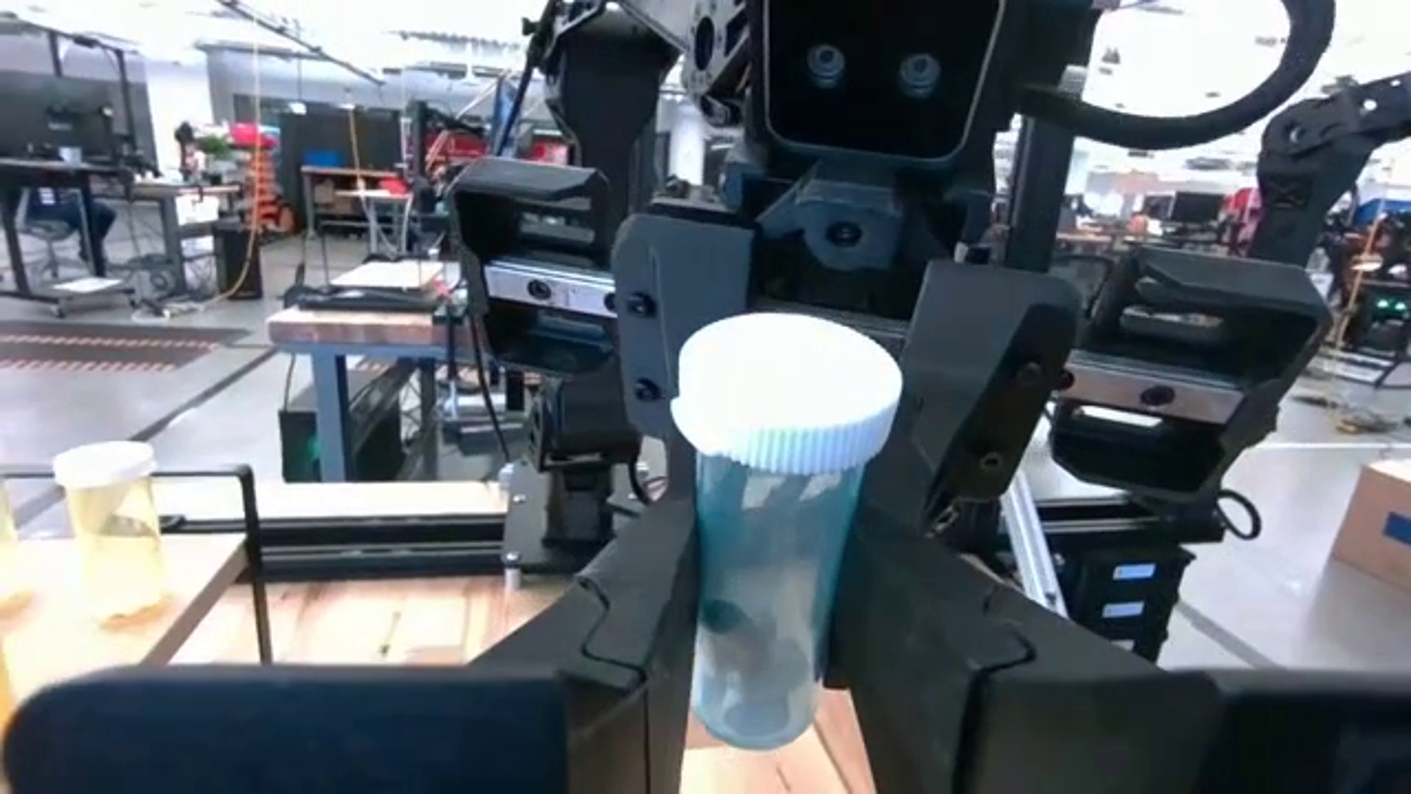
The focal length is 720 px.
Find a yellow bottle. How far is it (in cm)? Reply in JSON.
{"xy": [100, 470], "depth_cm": 24.3}
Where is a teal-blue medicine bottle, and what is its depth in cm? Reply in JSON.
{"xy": [790, 384], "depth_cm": 8.5}
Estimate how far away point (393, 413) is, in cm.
222.4
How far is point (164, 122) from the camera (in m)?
4.628
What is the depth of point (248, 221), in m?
4.982
